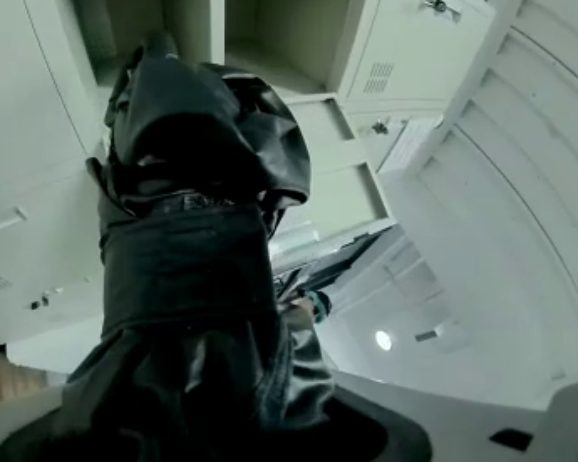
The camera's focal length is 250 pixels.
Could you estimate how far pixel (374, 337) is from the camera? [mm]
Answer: 4536 mm
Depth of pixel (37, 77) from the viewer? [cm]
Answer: 16.7 cm
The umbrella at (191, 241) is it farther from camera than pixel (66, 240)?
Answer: no
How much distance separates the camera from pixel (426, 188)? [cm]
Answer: 195.9 cm
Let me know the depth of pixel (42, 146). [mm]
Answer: 222 mm
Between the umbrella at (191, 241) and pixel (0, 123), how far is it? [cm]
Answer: 32.7 cm
